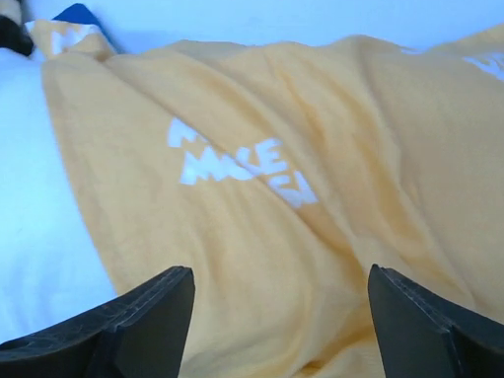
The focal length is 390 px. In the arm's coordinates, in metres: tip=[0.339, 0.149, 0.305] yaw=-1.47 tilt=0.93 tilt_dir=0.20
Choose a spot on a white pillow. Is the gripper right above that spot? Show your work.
White pillow: at (36, 273)
Where the gripper would land: (295, 263)
Offset right in the image: about -0.178 m
Offset up in the image: about -0.007 m
Image right, in the arm's axes = (cos(yaw), sin(yaw)) = (cos(-1.47), sin(-1.47)) = (0.101, -0.995)
Image up, in the arm's axes = (-sin(yaw), cos(yaw)) = (0.995, 0.101)
Move = offset right * image right + offset up * image up = -0.178 * (0.101, -0.995) + (-0.007) * (0.995, 0.101) = (-0.025, 0.176) m
Goal = tip + move = (0.339, 0.149) + (-0.025, 0.176) = (0.314, 0.325) m
Distance to move = sqrt((-0.025)^2 + 0.176^2) = 0.178 m
Lined up (within 0.02 m)? 0.178 >= 0.02, so no
